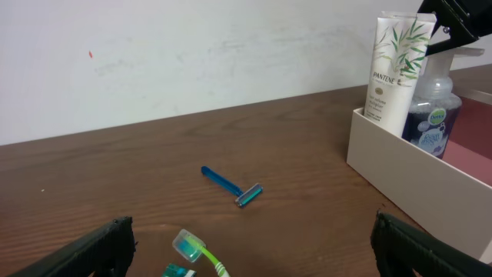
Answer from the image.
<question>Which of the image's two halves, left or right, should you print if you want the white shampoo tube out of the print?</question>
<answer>left</answer>
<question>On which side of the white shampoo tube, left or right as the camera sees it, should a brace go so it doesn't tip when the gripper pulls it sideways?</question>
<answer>left</answer>
